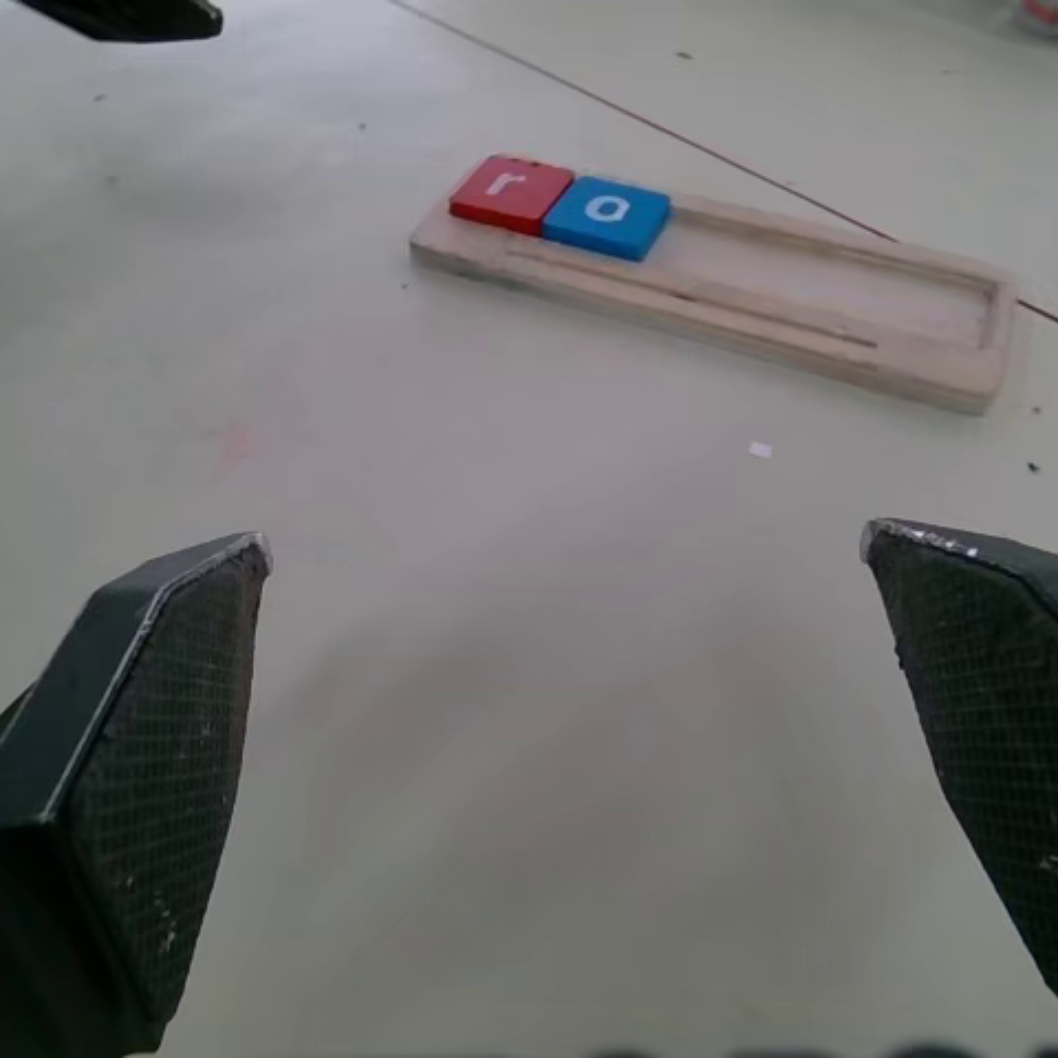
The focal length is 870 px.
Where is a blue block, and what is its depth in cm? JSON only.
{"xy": [600, 214], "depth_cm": 26.1}
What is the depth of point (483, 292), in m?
0.251
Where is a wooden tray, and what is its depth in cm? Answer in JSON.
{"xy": [865, 309], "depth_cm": 23.7}
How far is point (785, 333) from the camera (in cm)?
23.1
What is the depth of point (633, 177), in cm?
28.5
